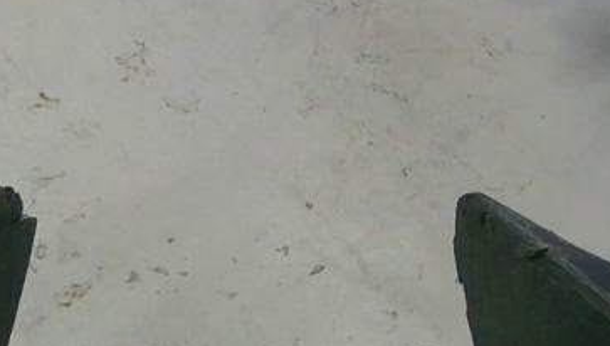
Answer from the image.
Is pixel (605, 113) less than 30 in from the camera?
yes
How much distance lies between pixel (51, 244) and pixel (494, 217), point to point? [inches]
In the real scene, pixel (51, 244) and pixel (494, 217) are separated by 13.7 in, point to point.
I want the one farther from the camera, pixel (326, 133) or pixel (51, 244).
Of pixel (326, 133) and pixel (51, 244), the one farther from the camera is pixel (326, 133).
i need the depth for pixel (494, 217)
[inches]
Judging by eye, pixel (494, 217) is 5.0 in from the camera.
